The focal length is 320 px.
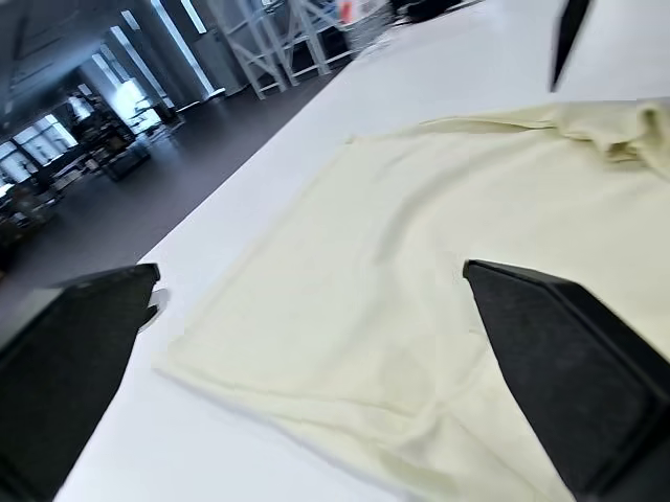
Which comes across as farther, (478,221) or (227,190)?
(227,190)

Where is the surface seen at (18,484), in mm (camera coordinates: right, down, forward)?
(-49, 34, 47)

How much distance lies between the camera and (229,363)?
0.833 feet

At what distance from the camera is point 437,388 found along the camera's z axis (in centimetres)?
16.4

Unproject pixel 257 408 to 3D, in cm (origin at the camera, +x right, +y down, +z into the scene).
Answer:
(-5.0, 9.4, 20.8)

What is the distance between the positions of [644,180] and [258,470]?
285 millimetres

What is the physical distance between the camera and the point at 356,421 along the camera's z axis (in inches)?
6.75

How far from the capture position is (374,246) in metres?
0.276

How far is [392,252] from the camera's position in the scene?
259 mm

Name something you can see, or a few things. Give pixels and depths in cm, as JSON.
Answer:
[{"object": "cloth", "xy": [387, 314], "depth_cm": 21.5}]

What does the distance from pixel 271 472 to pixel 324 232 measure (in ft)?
0.723

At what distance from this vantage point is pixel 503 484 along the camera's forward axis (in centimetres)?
12.4

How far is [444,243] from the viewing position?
9.41 inches

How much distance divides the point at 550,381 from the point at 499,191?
0.724ft

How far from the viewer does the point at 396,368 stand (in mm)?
184

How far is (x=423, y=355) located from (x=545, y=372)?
0.121m

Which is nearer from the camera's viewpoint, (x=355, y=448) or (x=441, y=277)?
(x=355, y=448)

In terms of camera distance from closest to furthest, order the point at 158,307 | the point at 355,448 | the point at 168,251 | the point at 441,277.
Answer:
the point at 355,448 → the point at 441,277 → the point at 158,307 → the point at 168,251
